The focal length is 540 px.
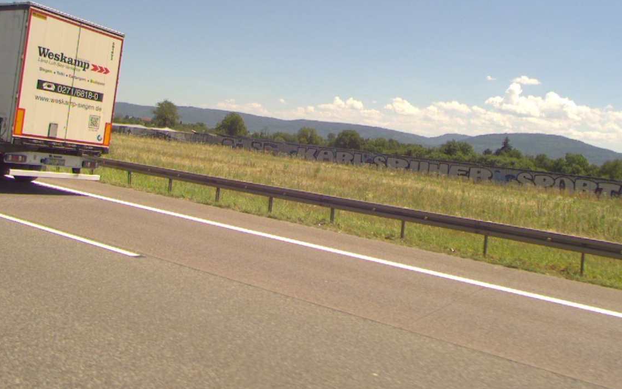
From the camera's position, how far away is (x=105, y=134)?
481 inches

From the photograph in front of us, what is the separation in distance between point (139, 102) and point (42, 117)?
8.63 feet

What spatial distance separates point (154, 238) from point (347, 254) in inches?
144

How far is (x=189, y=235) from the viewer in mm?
9578

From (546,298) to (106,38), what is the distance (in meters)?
10.1

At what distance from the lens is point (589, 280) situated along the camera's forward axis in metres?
10.7

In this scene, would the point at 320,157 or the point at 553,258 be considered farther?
the point at 320,157

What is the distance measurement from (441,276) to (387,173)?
4795 centimetres

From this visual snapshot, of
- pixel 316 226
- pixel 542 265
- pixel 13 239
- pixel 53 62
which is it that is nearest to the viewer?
pixel 13 239

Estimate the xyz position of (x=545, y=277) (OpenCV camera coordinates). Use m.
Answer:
(4.51, 1.51, 10.69)

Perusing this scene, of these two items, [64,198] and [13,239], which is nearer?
[13,239]

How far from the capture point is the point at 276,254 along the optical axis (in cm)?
885

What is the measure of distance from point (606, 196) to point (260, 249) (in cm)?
4928

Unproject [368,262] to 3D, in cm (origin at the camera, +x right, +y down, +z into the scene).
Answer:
(97, 111, 935)

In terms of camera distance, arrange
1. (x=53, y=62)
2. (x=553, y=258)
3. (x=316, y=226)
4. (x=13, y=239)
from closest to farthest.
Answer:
1. (x=13, y=239)
2. (x=53, y=62)
3. (x=316, y=226)
4. (x=553, y=258)

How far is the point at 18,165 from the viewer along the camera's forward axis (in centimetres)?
1352

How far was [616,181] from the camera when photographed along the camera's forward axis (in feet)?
173

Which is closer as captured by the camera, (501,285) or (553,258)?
(501,285)

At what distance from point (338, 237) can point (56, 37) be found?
7154 mm

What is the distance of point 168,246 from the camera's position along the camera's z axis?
8252 mm

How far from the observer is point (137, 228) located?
9519 mm

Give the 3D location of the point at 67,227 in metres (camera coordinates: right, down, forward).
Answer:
(-3.88, 0.50, 8.63)

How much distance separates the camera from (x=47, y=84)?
10709 millimetres
